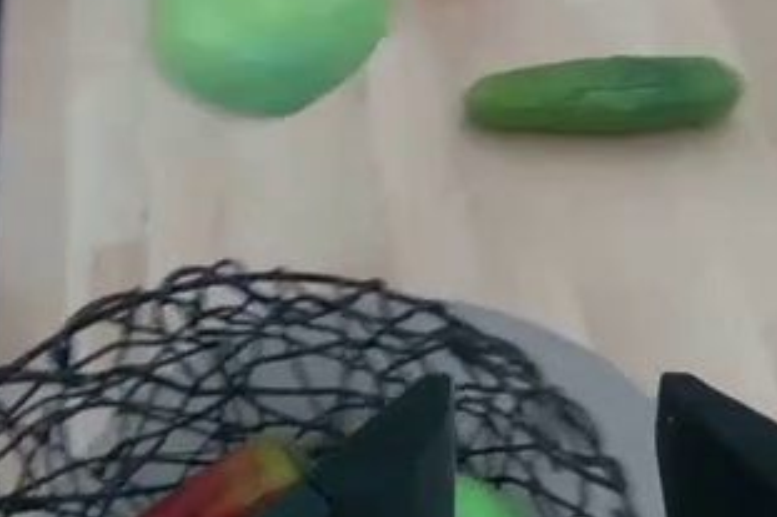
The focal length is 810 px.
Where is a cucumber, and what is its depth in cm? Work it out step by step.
Position in the image: (618, 96)
Edges: (465, 94), (740, 94)
Apparent span = 740 - 465 = 275 px
Real span ~ 16.2 cm
Depth = focal length * real span / apparent span = 810 * 16.2 / 275 = 47.7 cm
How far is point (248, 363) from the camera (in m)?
0.390
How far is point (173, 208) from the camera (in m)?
0.480
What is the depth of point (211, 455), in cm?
40.1
